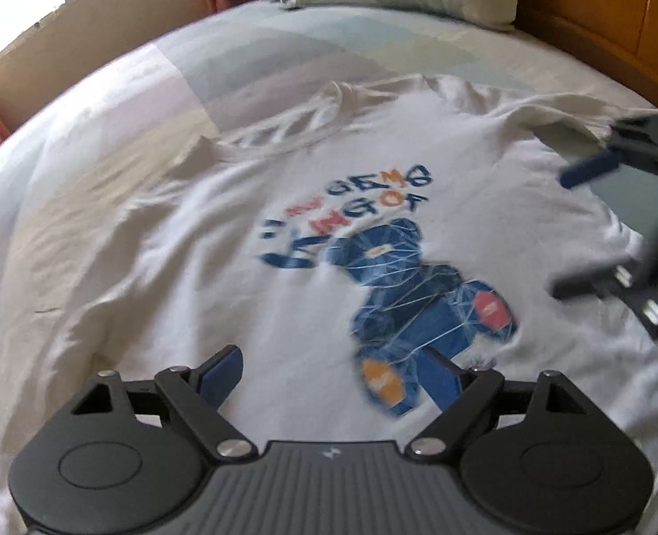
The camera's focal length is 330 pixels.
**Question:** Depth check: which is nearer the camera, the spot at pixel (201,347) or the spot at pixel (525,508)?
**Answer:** spot at pixel (525,508)

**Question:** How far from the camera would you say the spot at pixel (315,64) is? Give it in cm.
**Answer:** 41.6

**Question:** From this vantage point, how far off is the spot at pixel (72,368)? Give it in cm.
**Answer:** 17.5

